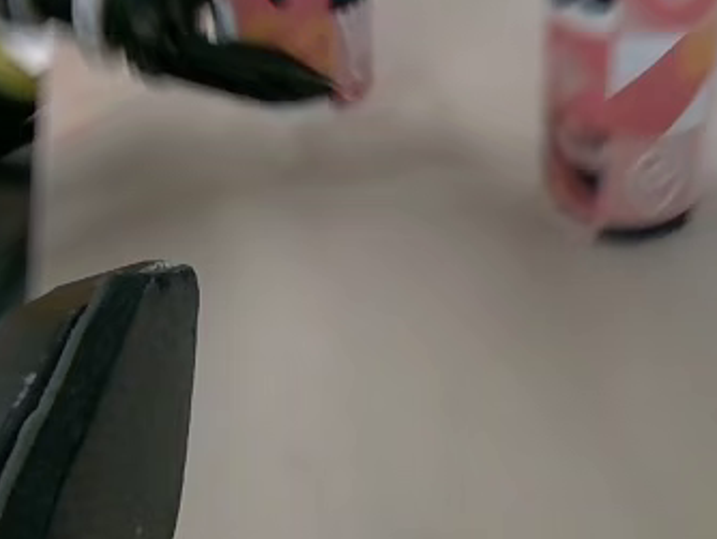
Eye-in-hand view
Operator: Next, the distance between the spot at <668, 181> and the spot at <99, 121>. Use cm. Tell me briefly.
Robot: The 3D distance between the spot at <668, 181> and the spot at <99, 121> comes to 29.2 cm.
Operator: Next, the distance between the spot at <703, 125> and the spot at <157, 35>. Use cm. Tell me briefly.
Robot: The 3D distance between the spot at <703, 125> and the spot at <157, 35> comes to 23.5 cm.
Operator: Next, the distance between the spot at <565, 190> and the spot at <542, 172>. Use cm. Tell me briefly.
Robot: The 3D distance between the spot at <565, 190> and the spot at <542, 172> comes to 2.9 cm.
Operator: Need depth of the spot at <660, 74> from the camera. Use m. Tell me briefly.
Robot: Along the camera's viewing axis, the spot at <660, 74> is 0.298 m out.
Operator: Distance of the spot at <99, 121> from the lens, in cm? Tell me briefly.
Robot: The spot at <99, 121> lies at roughly 44.9 cm from the camera.
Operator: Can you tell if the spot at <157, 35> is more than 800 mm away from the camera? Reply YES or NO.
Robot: NO
